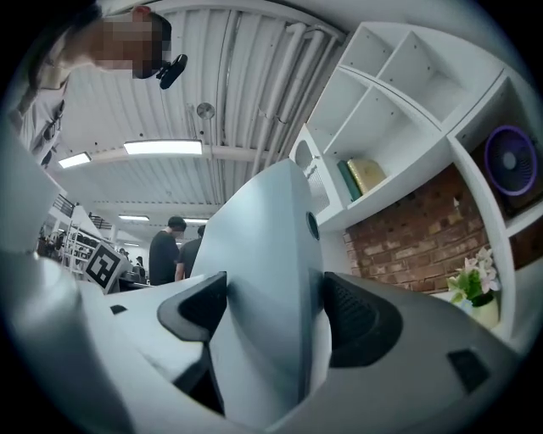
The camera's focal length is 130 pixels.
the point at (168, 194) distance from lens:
295 cm
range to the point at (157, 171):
218 cm
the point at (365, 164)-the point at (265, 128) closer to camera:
the point at (365, 164)
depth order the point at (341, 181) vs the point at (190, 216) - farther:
the point at (190, 216)
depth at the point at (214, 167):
230 cm
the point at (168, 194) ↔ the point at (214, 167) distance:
189 cm
